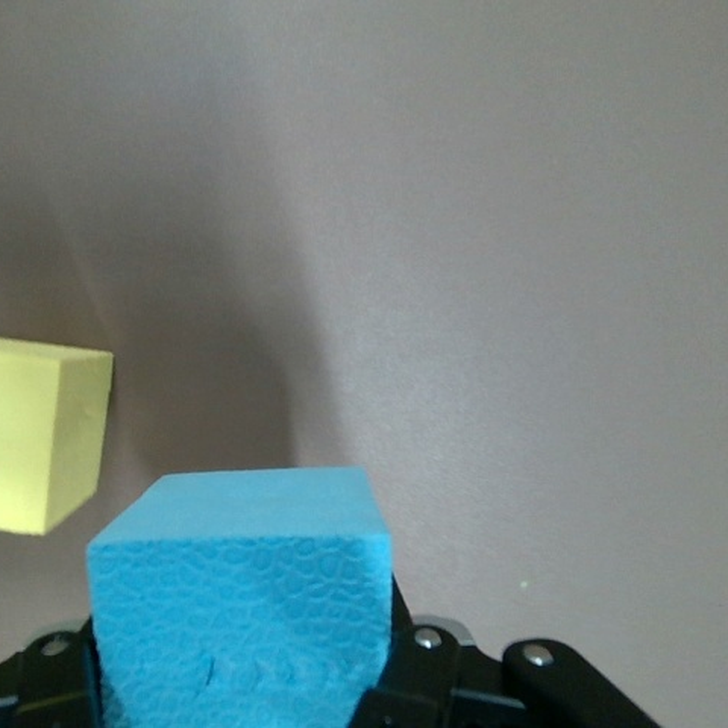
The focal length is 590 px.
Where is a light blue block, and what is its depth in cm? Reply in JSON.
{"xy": [241, 584], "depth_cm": 11.0}
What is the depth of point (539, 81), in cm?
24.8
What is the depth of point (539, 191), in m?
0.251
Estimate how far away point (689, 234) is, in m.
0.252
